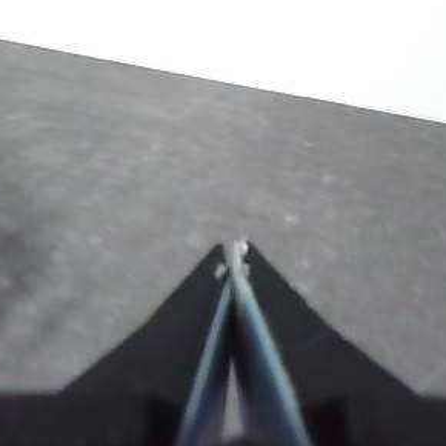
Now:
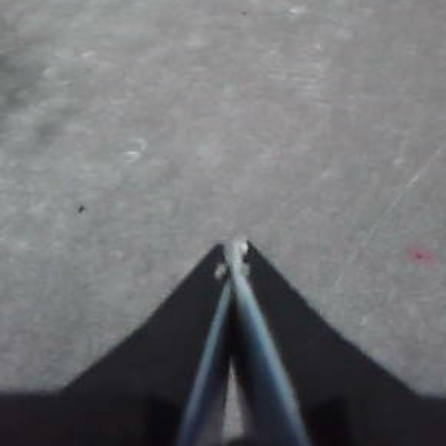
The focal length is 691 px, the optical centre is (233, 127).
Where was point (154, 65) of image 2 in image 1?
[154, 263]
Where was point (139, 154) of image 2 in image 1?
hidden
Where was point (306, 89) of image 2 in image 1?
hidden
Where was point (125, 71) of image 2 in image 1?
[127, 265]
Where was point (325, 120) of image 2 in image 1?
hidden
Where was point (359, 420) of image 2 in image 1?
on the gripper
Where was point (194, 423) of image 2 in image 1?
on the gripper
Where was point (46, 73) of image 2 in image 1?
[55, 257]
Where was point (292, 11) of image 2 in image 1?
[286, 220]
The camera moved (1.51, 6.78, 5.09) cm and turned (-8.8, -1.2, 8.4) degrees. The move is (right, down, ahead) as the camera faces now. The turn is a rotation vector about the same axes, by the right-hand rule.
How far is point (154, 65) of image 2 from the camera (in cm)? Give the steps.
In image 1: (154, 263)
Lens distortion: small
Corrected for the turn = (154, 263) rotated by (8.8, 1.2, -8.4) degrees = (183, 164)
Parallax in y = 164 − 65 = 99 px
Pixels from centre = 164 − 127 = 37 px
Depth = (focal length × move down − pixels from centre × move ahead) ÷ parallax = (691 × 6.78 − 37 × 5.09) ÷ 99 = (4684.98 − 188.33) ÷ 99 = 4496.65 ÷ 99 = 45.4 cm
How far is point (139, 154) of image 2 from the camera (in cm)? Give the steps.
In image 1: hidden, so can't triangulate
Depth by eye ≈ 37.0 cm
